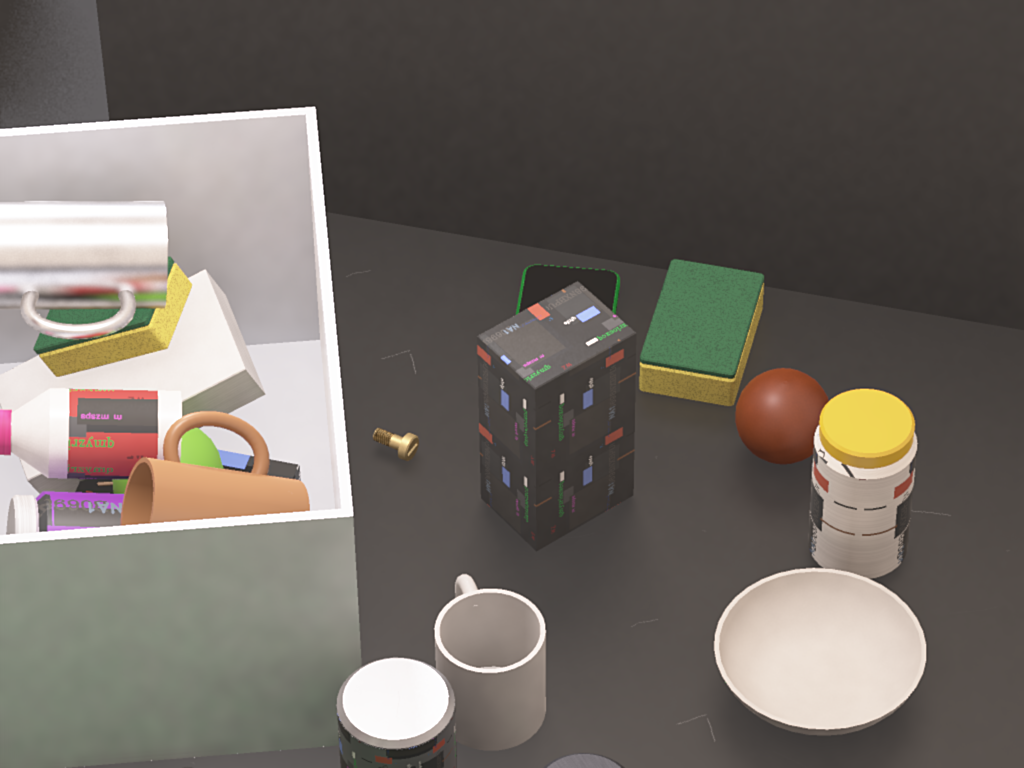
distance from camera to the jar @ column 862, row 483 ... 2.62 m
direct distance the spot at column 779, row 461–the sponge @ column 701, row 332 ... 0.12 m
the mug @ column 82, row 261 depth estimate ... 2.62 m
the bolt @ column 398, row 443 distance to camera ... 2.77 m
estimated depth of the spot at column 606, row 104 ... 3.14 m
